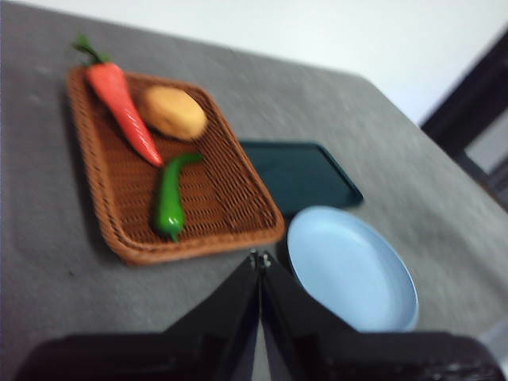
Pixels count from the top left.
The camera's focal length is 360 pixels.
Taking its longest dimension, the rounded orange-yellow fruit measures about 4 inches.
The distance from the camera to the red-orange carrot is 17 inches.
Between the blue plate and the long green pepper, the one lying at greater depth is the blue plate.
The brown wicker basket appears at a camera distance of 18 inches.
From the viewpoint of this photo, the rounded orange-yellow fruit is 18 inches away.
